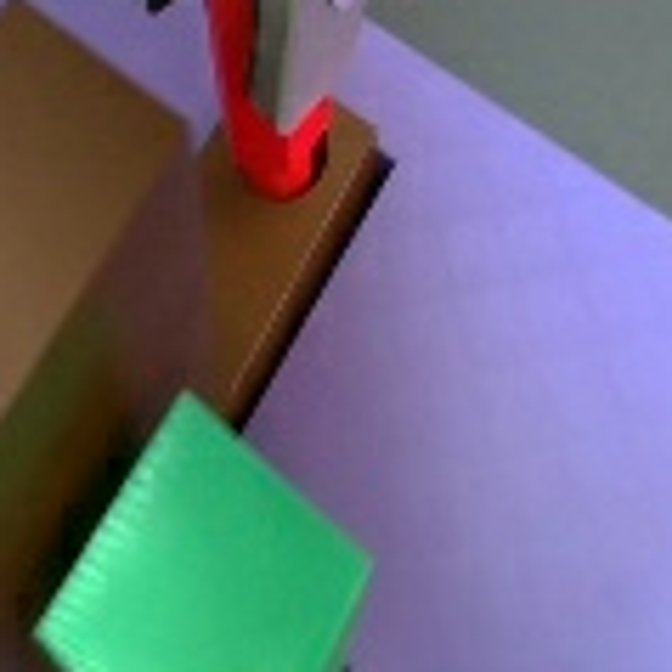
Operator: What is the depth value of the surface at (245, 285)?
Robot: Approx. 0.177 m
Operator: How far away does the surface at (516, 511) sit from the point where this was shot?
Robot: Approx. 0.177 m
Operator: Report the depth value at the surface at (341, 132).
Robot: Approx. 0.192 m
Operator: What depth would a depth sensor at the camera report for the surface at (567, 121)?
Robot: Approx. 0.276 m
